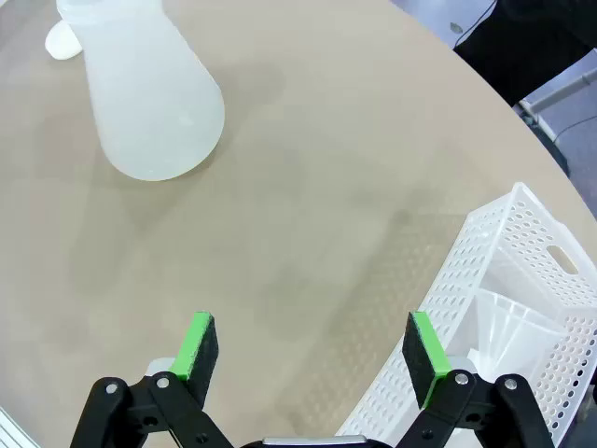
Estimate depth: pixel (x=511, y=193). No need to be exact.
23cm, roughly.
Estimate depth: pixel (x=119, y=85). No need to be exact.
15cm, roughly.
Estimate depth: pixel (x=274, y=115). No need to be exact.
28cm, roughly.
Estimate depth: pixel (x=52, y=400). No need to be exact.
21cm, roughly.
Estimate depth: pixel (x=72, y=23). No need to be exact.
10cm, roughly.
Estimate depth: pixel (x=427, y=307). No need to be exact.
26cm, roughly.
